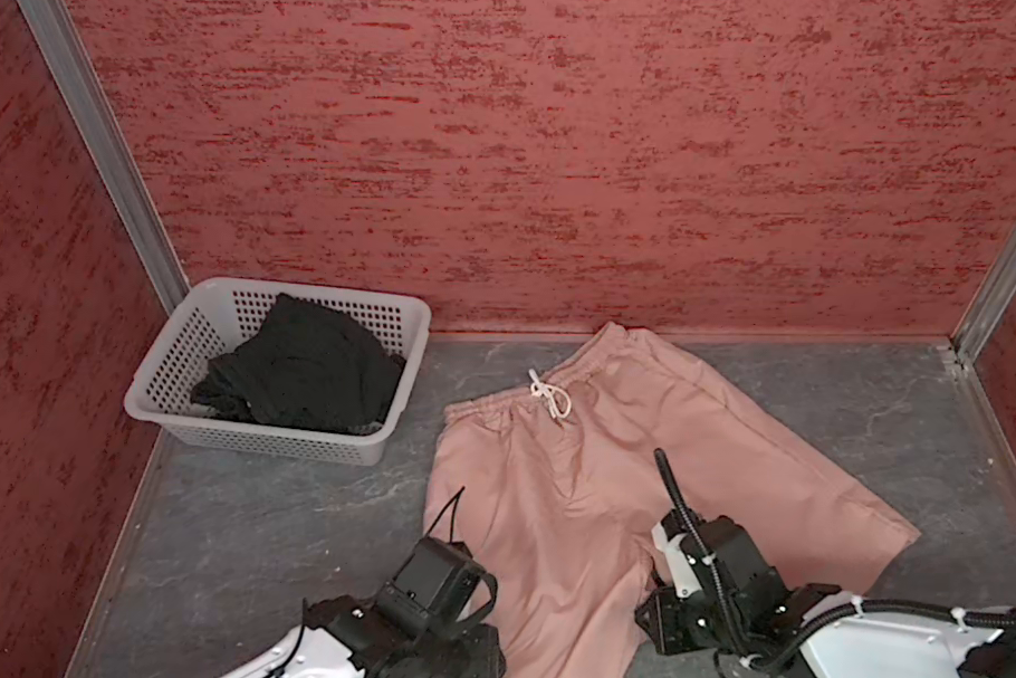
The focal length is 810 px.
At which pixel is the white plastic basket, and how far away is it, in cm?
(166, 384), 108.1 cm
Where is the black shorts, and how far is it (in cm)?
(283, 372), 108.0 cm
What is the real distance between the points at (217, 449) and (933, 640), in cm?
89.7
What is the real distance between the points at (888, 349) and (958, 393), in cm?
11.8
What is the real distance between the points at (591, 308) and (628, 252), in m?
0.13
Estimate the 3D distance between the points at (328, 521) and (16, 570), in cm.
33.4
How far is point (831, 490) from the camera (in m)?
1.05
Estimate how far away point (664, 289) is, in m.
1.19
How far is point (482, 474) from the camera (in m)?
1.06
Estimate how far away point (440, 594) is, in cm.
68.1
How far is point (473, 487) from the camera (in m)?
1.03
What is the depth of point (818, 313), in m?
1.24
